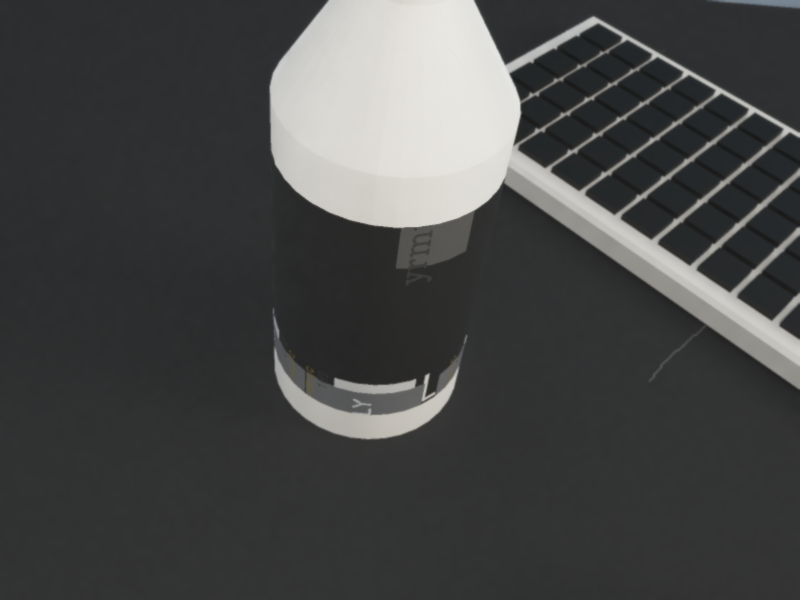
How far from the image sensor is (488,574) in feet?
0.931

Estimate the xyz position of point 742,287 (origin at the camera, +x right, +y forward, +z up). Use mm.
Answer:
(137, 358, 5)

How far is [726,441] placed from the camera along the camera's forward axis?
32.6cm

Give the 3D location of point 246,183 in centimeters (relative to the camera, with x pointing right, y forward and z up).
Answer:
(-6.7, 39.0, 5.1)

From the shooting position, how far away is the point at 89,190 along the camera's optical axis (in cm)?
37.8

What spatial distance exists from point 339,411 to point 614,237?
145 mm

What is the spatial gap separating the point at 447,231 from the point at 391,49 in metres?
0.052

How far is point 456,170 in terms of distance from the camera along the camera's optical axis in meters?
0.224

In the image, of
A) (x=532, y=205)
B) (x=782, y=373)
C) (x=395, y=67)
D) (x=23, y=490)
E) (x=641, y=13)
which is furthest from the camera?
(x=641, y=13)

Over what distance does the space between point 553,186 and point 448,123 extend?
176mm

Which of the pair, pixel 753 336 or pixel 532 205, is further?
pixel 532 205

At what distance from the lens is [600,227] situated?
1.231 feet

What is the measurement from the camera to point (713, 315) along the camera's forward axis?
35.5cm

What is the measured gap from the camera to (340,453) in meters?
0.307

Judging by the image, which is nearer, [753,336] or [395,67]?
[395,67]

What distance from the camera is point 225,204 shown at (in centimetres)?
38.1

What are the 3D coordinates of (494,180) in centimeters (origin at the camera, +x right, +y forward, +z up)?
(2.5, 24.0, 3.2)

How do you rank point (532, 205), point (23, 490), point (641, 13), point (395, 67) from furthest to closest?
point (641, 13)
point (532, 205)
point (23, 490)
point (395, 67)

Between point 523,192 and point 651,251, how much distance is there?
0.064 m

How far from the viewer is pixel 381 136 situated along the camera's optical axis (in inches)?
8.57

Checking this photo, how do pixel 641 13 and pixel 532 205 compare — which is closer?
pixel 532 205

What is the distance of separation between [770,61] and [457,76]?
13.55 inches

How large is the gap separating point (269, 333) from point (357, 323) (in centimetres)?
8.2
